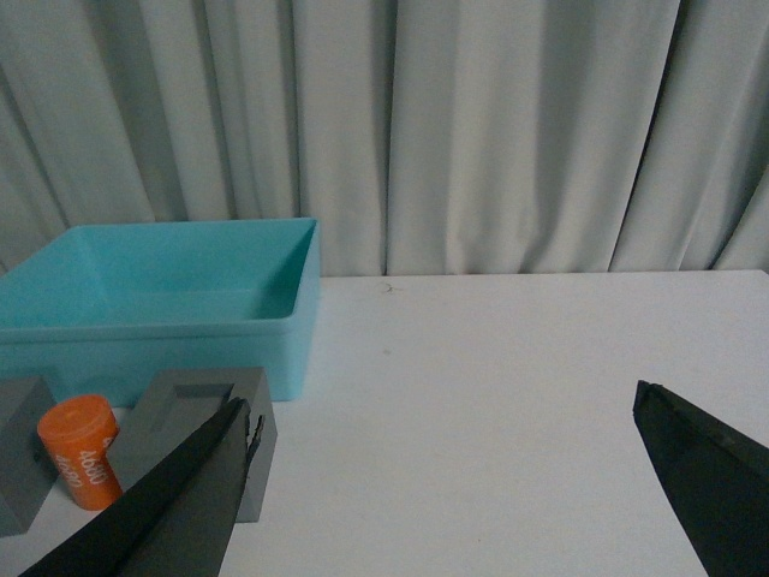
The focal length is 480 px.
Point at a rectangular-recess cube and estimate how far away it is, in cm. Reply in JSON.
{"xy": [28, 471], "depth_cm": 37.5}
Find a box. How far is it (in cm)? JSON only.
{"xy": [118, 303], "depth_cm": 65.7}
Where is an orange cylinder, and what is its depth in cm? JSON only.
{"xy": [78, 429], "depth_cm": 35.2}
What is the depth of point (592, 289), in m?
0.69
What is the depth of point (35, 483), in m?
0.38
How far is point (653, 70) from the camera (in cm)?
54.5
